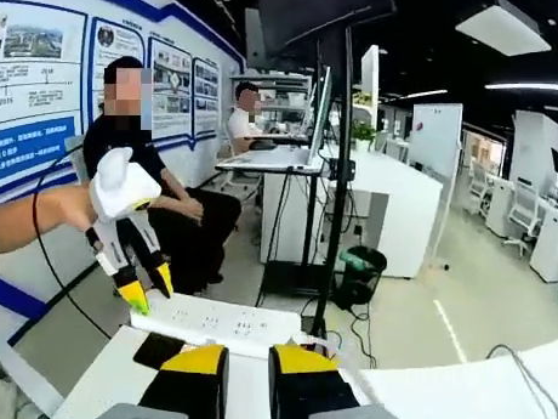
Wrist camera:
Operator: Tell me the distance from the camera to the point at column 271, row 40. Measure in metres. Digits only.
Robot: 0.777
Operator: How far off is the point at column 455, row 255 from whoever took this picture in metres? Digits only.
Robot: 2.125
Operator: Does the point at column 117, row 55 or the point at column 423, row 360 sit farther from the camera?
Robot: point at column 117, row 55
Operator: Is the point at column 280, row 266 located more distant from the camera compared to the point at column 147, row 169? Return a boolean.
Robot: True
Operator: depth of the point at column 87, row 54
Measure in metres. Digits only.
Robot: 1.110
